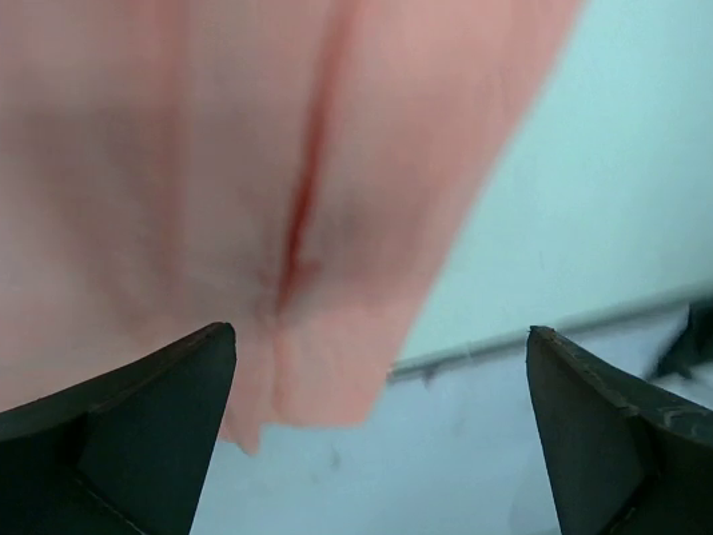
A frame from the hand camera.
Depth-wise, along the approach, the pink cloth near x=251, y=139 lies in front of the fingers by 90 mm.
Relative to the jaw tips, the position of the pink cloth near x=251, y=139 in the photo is higher.
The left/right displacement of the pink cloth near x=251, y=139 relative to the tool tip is 52 mm to the left.
